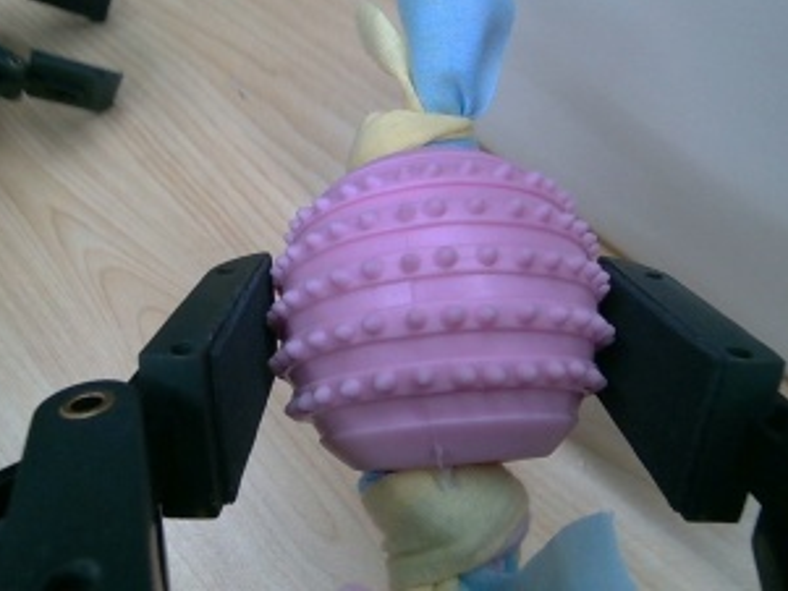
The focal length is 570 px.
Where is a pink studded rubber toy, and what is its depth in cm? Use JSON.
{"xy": [443, 330], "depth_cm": 7.5}
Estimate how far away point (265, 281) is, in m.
0.095
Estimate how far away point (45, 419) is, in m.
0.064
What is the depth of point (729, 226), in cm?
17.3
